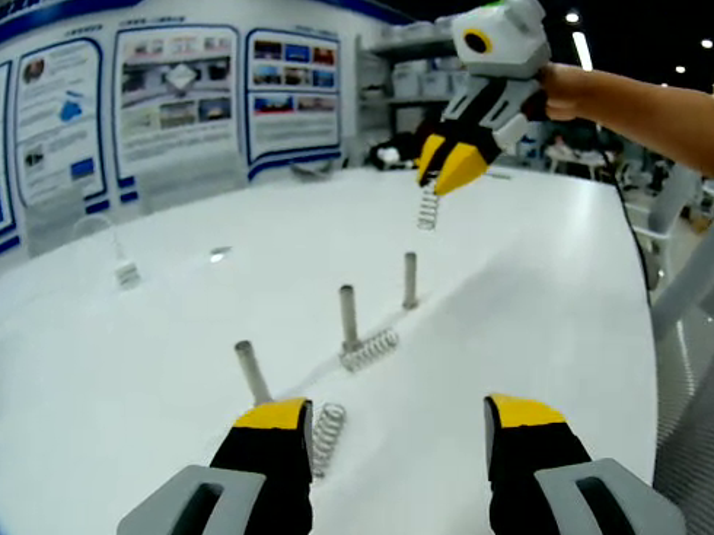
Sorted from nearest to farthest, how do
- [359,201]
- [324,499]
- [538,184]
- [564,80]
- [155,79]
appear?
[324,499] → [564,80] → [359,201] → [538,184] → [155,79]

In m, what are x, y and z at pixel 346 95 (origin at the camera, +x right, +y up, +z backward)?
(-0.137, 1.588, -2.558)

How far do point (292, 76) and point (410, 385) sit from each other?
256.0cm

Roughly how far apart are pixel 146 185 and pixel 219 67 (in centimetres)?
145.2

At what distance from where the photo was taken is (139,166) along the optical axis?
5.111ft

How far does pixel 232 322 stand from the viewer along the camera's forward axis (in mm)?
298

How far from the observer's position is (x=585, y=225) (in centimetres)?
54.9

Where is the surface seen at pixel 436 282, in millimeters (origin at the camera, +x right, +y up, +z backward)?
(94, -18, -358)

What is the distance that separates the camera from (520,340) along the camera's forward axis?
0.246 meters

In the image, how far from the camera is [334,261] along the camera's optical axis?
42.8 centimetres

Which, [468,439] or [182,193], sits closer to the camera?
[468,439]

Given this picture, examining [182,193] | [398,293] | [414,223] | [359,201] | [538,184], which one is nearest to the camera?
[398,293]

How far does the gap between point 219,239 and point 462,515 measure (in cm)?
55.9

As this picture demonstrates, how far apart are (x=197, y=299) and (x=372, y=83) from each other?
305.3 cm

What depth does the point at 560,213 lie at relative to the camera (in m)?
0.633

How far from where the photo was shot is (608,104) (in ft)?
0.646

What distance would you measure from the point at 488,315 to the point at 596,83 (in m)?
0.266

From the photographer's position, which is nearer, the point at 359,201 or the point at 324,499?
the point at 324,499

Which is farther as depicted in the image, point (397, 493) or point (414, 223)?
point (414, 223)

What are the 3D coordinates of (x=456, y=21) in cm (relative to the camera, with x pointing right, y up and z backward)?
(7.7, 20.5, -18.7)

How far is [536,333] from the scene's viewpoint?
9.87 inches

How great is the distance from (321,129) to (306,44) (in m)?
0.785

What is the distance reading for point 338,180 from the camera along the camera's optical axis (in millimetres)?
1116
